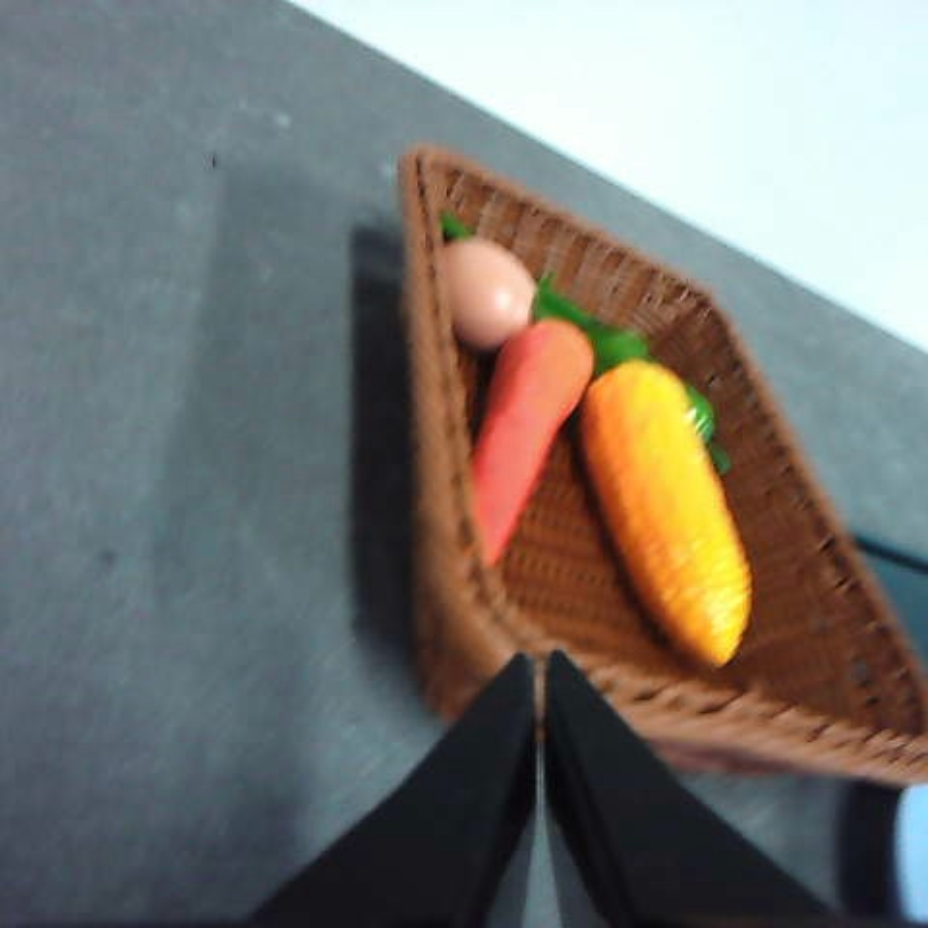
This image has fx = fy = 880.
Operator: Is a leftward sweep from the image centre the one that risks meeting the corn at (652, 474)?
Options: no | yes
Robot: no
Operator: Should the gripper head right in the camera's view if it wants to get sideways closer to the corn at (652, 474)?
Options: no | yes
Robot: yes
